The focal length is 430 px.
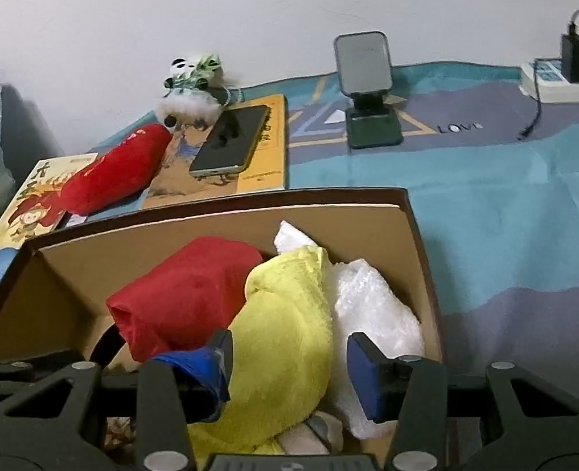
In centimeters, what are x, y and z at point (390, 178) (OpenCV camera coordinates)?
(10.8, -6.1, 44.3)

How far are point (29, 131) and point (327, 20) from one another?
58.0 cm

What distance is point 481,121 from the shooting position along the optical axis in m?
0.494

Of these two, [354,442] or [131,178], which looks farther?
[131,178]

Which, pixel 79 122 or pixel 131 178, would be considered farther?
pixel 79 122

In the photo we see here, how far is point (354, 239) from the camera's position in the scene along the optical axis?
0.294 metres

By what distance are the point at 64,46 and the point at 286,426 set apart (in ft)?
2.176

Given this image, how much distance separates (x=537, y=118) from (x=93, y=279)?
54.1cm

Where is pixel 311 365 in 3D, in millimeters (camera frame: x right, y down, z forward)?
(12, 70, 222)

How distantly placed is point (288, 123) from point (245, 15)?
0.565 feet

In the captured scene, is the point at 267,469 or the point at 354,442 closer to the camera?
the point at 267,469

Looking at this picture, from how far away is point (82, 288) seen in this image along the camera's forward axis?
349 millimetres

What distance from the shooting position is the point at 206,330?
23.8 centimetres

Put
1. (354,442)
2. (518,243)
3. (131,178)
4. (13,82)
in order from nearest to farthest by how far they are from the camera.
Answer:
1. (354,442)
2. (518,243)
3. (131,178)
4. (13,82)

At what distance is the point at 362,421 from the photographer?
23.5 cm

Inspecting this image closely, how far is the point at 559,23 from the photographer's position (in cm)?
48.7

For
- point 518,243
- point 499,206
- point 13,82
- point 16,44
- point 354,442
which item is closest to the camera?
point 354,442

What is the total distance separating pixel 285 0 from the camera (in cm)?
53.1

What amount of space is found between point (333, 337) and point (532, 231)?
0.232 meters

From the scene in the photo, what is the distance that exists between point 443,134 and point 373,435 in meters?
0.378

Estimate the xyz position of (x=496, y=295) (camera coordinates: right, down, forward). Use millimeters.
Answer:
(160, 46, 301)

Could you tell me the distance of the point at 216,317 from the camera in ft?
0.779

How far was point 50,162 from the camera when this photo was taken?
62.7 centimetres
